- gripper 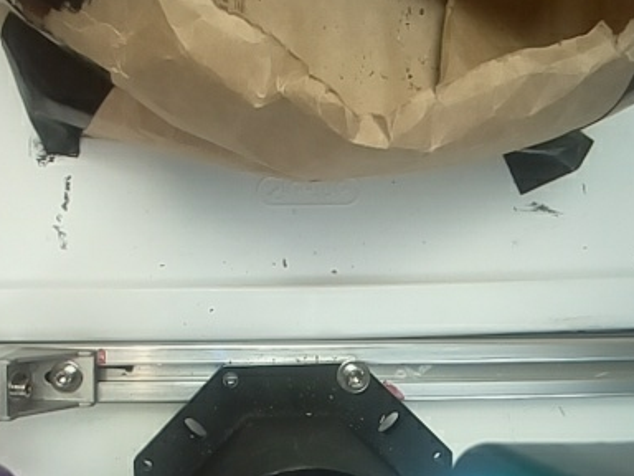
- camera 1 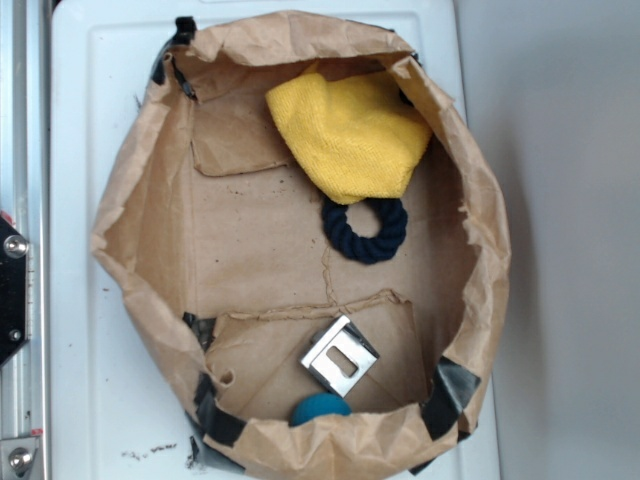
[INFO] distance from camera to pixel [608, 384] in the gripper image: 0.30 meters
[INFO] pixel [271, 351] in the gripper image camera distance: 0.27 meters
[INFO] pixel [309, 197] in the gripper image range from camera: 0.28 meters
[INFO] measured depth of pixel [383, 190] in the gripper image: 0.29 meters
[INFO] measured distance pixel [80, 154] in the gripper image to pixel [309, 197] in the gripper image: 0.12 meters
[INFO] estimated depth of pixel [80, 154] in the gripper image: 0.27 meters
